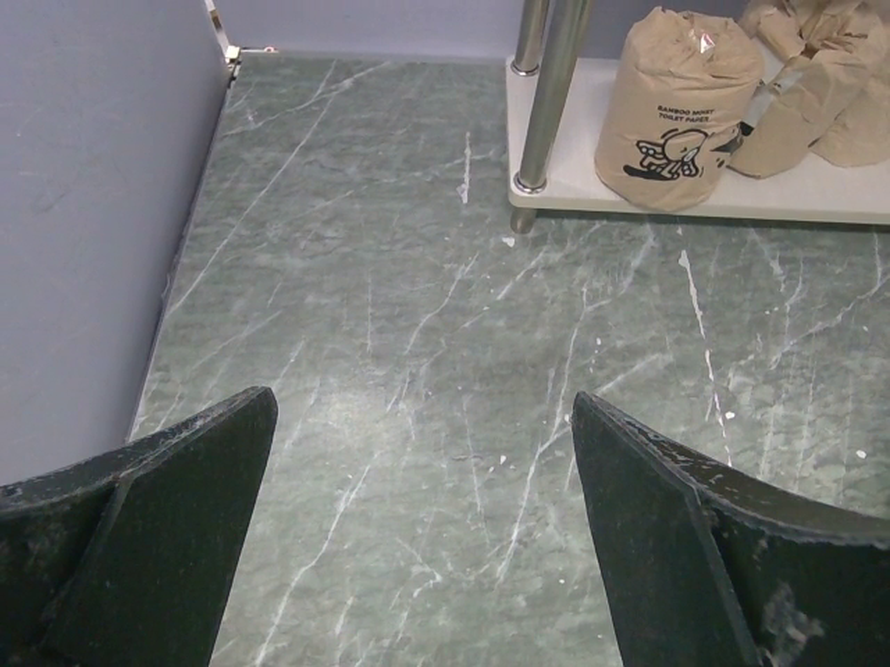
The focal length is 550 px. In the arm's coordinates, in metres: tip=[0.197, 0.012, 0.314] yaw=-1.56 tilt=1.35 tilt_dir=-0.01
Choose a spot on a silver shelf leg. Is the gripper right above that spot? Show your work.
Silver shelf leg: pixel (558, 40)
Where the gripper would land: (429, 543)
Error right in the image ≈ 0.080 m
Error up in the image ≈ 0.303 m
Image right, in the arm's axes = (cos(yaw), sin(yaw)) = (cos(-1.56), sin(-1.56)) = (0.011, -1.000)
Image up, in the arm's axes = (-sin(yaw), cos(yaw)) = (1.000, 0.011)
Move = error right × image right + error up × image up = 0.080 × (0.011, -1.000) + 0.303 × (1.000, 0.011) = (0.304, -0.077) m
Target = tip + move = (0.197, 0.012) + (0.304, -0.077) = (0.501, -0.065) m
Length of the move = √(0.304² + (-0.077)²) = 0.314 m
Lined up (within 0.02 m)? 0.314 ≥ 0.02, so no
